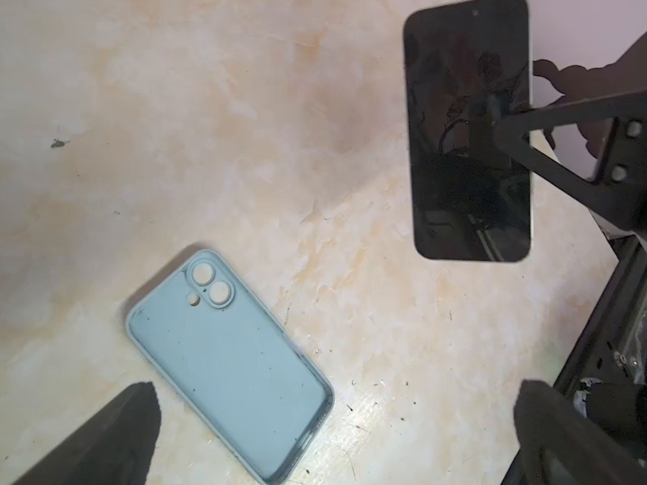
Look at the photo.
[INFO] claw tip to the phone case near (222, 352) distance: 20 cm
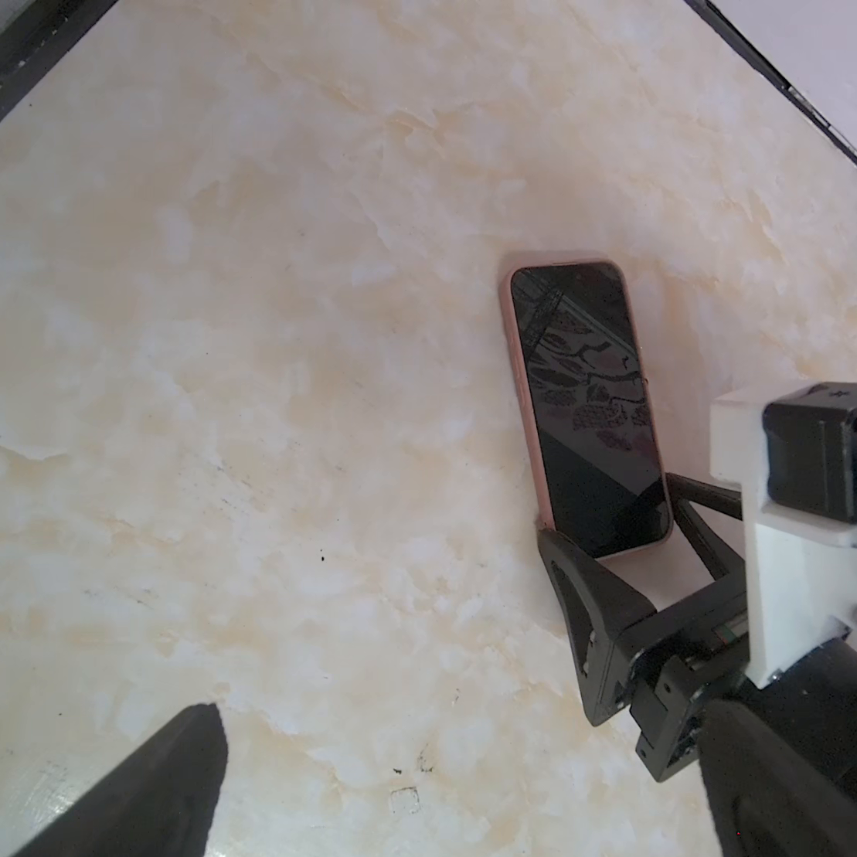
[INFO] claw tip to the pink phone case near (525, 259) distance: 25 cm
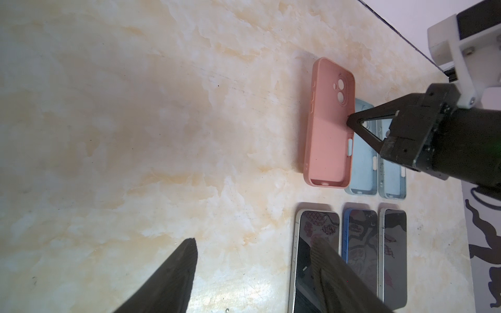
[INFO] claw tip to the deep blue phone distance: 25 cm
